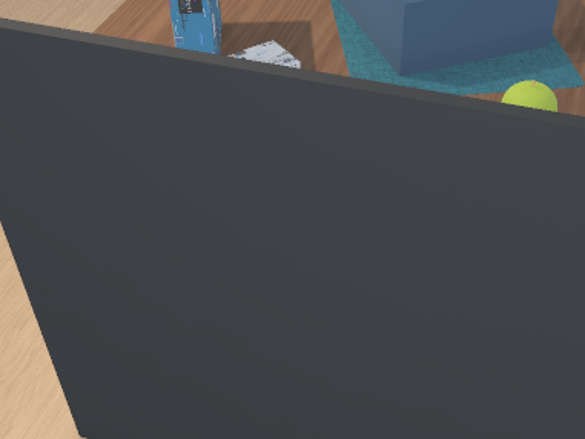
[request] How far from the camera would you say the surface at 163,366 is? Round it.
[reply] 134 centimetres.
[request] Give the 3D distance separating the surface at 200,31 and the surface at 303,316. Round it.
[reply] 43 centimetres.
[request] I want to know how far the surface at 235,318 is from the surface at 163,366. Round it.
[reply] 22 centimetres.
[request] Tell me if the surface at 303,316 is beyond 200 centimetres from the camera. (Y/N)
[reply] N.
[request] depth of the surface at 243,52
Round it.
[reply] 122 centimetres.
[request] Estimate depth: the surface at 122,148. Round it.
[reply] 103 centimetres.
